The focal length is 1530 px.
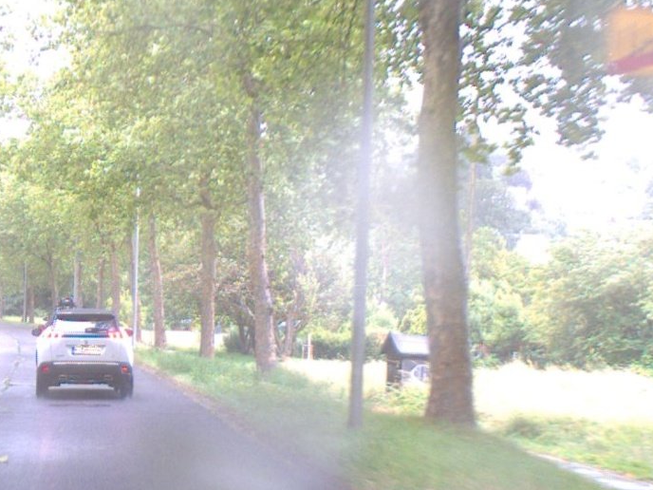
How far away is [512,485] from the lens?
12589 millimetres

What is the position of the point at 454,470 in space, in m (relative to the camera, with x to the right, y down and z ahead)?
(1.15, 1.94, 14.01)

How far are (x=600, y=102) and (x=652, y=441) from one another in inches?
960

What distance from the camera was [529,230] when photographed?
821 cm

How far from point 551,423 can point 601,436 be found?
243 cm

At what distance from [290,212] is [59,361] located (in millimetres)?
21181

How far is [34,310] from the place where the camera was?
2625 cm

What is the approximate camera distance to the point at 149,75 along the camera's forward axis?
37938 mm

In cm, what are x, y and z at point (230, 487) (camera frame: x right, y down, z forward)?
(-85, 204, 1351)

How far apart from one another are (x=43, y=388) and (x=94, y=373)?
0.92m

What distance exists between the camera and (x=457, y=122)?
78.4 ft

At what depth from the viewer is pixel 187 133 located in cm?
4092

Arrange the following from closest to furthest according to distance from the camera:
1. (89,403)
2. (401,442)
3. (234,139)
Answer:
(401,442), (89,403), (234,139)

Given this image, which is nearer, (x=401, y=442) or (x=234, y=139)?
(x=401, y=442)

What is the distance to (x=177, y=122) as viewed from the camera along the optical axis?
132ft

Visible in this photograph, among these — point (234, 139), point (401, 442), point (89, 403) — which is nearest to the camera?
point (401, 442)

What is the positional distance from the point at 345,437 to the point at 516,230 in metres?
8.93

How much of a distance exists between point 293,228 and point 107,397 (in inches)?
934

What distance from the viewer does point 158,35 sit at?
122 feet

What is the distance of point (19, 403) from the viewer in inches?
1002

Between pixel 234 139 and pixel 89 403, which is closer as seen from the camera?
pixel 89 403

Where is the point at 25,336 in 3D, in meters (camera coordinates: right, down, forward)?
(-5.24, 1.52, 26.29)
